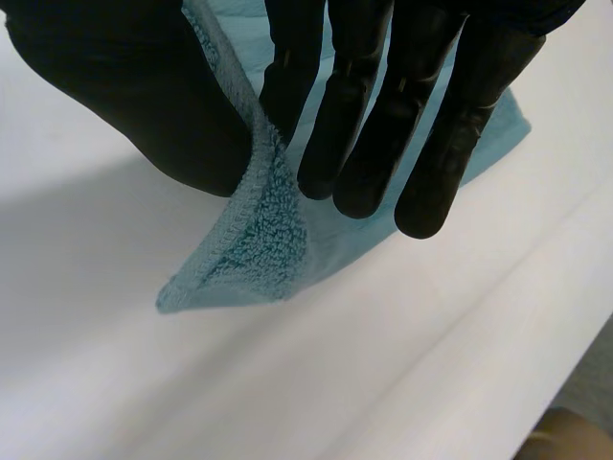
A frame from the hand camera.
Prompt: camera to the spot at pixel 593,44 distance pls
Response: 51.3 centimeters

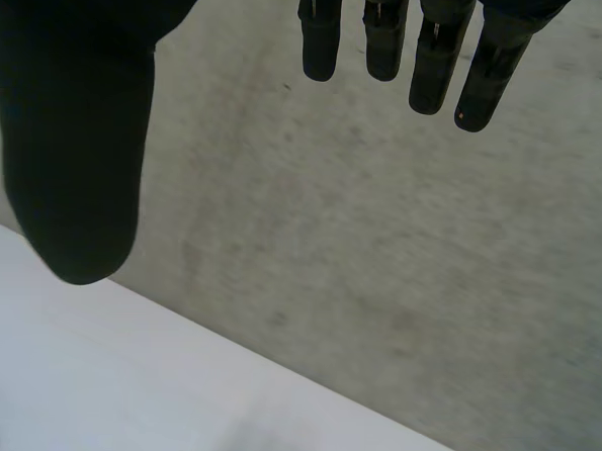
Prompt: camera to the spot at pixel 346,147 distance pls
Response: 62.2 centimeters

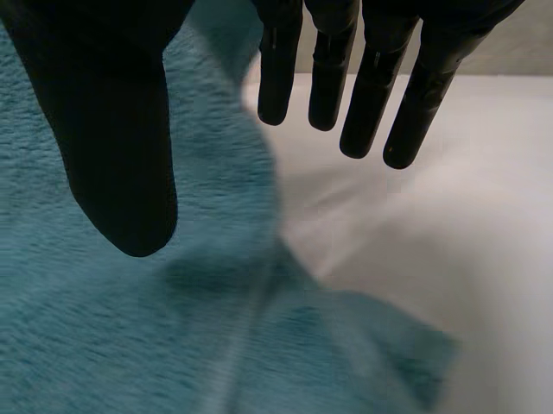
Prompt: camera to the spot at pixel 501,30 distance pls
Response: 52.9 centimeters

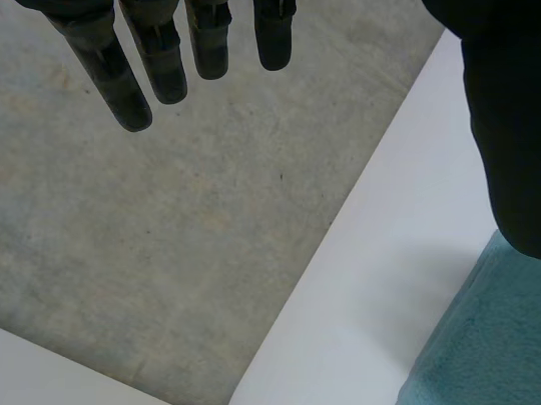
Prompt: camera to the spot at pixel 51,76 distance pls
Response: 51.3 centimeters

